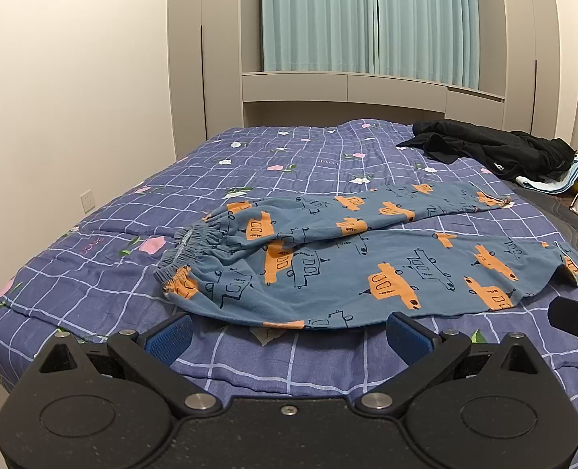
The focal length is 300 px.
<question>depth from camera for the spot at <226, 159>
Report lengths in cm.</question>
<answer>~88.4 cm</answer>
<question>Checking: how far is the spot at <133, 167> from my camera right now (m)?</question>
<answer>~1.625 m</answer>
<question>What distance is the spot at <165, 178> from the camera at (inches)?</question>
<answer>~28.6 in</answer>
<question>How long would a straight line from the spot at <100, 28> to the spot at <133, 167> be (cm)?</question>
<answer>~88.2 cm</answer>
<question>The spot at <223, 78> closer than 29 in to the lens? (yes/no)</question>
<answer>no</answer>
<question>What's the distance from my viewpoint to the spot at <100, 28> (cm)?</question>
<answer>~107.7 cm</answer>
